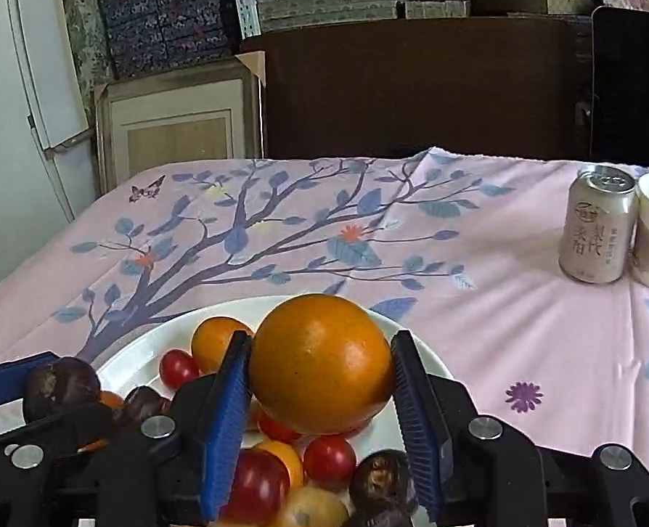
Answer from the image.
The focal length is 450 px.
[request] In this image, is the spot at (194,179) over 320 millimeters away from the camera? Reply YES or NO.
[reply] YES
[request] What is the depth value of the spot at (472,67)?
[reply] 97 centimeters
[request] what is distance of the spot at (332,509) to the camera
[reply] 19 centimeters
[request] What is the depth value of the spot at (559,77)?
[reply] 90 centimeters
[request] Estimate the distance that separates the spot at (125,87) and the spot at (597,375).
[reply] 146 centimeters
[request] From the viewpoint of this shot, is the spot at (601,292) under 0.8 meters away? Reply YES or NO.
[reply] YES
